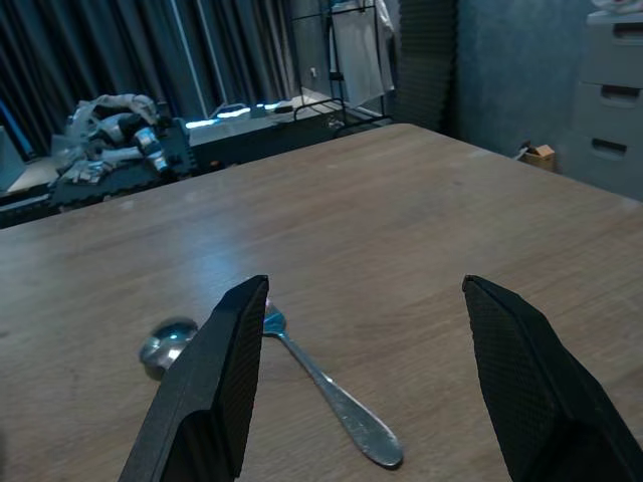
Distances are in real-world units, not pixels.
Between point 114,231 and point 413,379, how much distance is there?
39.4 centimetres

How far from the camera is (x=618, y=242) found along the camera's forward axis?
30.9 cm

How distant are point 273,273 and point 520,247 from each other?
0.661 feet

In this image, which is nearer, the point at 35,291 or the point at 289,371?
the point at 289,371

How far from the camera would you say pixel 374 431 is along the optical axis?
20.2cm

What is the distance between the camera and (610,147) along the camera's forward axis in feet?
3.52

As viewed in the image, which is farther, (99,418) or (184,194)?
(184,194)

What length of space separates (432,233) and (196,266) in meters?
0.22

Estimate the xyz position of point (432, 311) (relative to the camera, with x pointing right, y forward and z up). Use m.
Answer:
(0.074, 0.274, -0.052)

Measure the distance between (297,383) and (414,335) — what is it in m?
0.08

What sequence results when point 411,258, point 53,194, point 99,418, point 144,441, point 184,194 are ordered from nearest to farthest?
point 144,441 → point 99,418 → point 411,258 → point 184,194 → point 53,194

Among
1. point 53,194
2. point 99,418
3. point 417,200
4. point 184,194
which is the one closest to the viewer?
point 99,418

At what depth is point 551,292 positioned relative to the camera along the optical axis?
273 millimetres

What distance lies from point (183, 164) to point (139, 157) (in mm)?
171

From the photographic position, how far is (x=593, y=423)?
0.208 ft

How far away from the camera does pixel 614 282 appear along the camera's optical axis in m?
0.27

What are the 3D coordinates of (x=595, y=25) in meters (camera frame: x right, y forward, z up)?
(0.683, 1.025, 0.523)

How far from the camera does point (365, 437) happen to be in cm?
20.0

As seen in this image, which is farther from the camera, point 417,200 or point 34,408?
point 417,200

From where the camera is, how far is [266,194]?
50.2 centimetres

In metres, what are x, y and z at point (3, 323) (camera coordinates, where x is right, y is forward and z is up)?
(-0.267, 0.341, -0.075)

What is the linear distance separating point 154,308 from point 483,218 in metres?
0.30

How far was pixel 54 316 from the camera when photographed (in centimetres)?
33.8
